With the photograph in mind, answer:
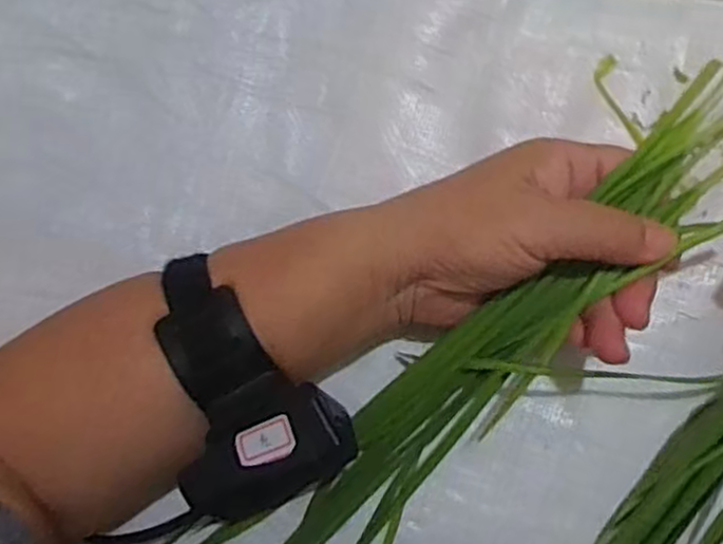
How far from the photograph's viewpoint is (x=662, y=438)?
347 millimetres

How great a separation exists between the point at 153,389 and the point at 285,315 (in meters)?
0.060

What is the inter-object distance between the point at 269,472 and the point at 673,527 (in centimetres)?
17.3

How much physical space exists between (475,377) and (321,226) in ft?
0.302

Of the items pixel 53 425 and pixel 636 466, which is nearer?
pixel 53 425

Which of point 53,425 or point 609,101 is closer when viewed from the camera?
point 53,425

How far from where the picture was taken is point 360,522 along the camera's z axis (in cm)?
34.9

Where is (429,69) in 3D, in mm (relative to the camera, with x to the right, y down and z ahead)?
(32, -96, 377)

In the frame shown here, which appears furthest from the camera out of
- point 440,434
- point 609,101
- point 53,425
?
point 609,101

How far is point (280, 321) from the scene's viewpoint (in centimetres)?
31.5

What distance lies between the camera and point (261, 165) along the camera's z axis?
0.379 meters

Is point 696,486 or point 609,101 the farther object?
point 609,101

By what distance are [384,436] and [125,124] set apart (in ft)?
0.649

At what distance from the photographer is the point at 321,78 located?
0.384 meters

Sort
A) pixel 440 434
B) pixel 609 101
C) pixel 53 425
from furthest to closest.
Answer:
pixel 609 101
pixel 440 434
pixel 53 425

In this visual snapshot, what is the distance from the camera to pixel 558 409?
0.353 metres

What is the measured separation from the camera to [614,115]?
1.231 ft

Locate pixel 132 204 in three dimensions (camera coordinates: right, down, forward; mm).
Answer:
(-111, -33, 379)

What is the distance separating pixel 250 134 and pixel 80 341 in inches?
5.12

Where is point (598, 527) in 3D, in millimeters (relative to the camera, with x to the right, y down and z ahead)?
(104, 112, 341)

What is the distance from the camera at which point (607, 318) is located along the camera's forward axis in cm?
31.1

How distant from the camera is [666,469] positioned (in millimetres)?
336

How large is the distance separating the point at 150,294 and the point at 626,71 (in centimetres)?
24.3
